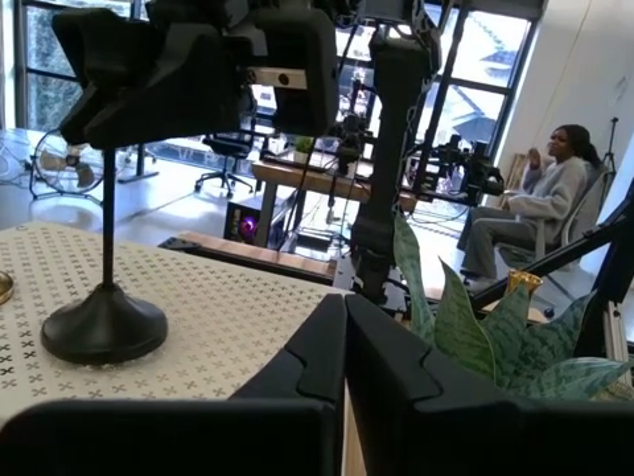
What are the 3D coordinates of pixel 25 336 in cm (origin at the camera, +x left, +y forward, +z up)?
(16.0, 22.9, -5.4)

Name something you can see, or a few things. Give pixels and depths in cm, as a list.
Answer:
- black candle stick holder (106, 284): 24.0 cm

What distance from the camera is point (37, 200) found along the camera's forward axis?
3.50 meters

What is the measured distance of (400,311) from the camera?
0.70 meters

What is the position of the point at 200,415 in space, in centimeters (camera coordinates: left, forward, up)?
(1.0, 3.4, -1.5)

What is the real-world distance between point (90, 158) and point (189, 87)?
13.135 ft

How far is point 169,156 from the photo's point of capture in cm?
497.5

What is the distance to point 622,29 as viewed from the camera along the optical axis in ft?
13.33

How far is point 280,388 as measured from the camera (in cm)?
6.1

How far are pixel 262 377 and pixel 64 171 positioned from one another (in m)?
4.28

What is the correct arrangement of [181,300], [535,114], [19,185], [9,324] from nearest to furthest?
[9,324] < [181,300] < [19,185] < [535,114]

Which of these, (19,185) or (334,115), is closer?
(334,115)

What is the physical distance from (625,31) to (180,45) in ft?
17.05

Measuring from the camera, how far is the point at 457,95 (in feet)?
14.64

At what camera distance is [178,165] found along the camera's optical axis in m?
4.97

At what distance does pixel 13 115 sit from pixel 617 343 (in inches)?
222.40

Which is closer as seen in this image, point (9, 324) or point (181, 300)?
point (9, 324)

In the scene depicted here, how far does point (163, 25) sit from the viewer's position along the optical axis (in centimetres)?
23.6
